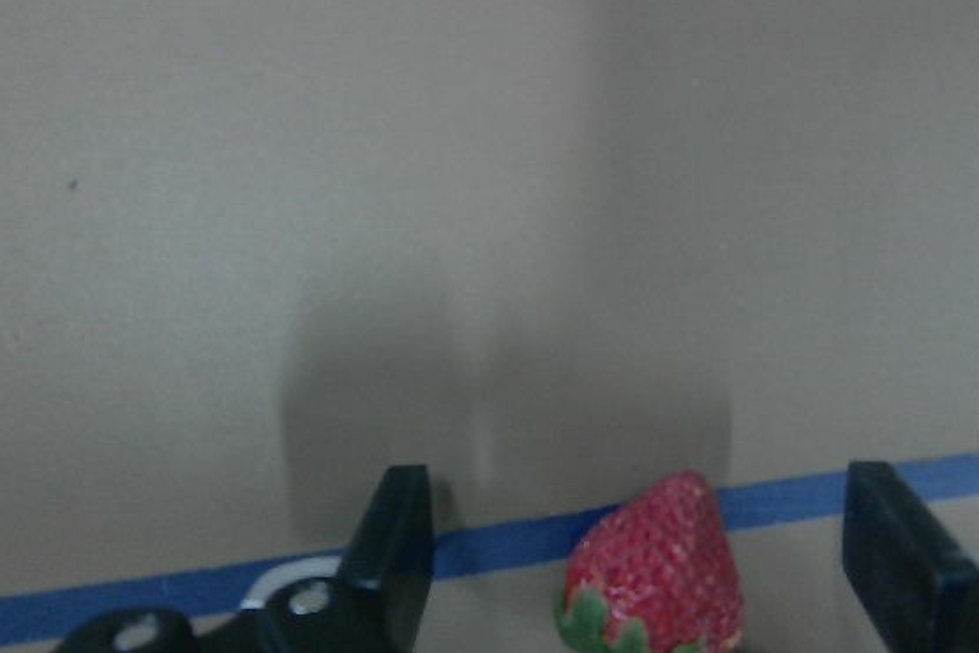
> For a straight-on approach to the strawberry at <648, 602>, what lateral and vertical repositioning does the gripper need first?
right 0.0 centimeters, then down 0.5 centimeters
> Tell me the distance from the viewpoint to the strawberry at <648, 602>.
13.3 centimeters
